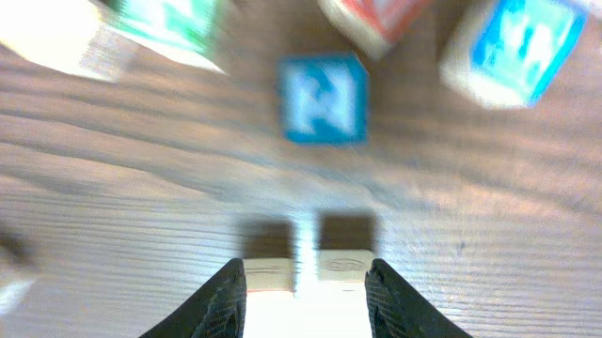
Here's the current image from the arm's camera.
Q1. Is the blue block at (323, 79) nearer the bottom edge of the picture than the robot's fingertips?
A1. no

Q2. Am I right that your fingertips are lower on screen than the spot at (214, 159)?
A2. yes

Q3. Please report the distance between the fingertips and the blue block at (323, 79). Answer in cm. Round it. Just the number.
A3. 7

